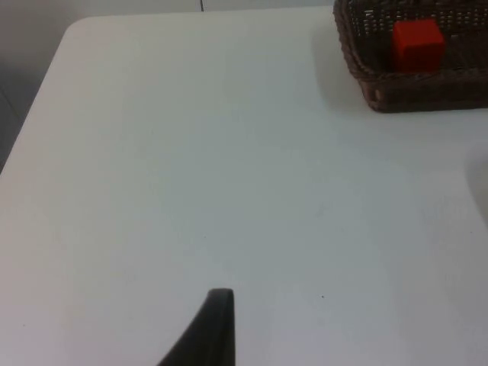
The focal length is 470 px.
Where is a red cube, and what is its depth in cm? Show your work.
Position in the image: (417, 45)
Edges: (393, 46), (444, 46)
Apparent size = 444 − 393 = 51 px
Actual size ≈ 5.8 cm
Distance = focal length × actual size / apparent size = 470 × 5.8 / 51 = 53.5 cm
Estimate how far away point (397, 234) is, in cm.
46.6
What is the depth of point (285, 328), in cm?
41.1
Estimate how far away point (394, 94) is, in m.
0.538
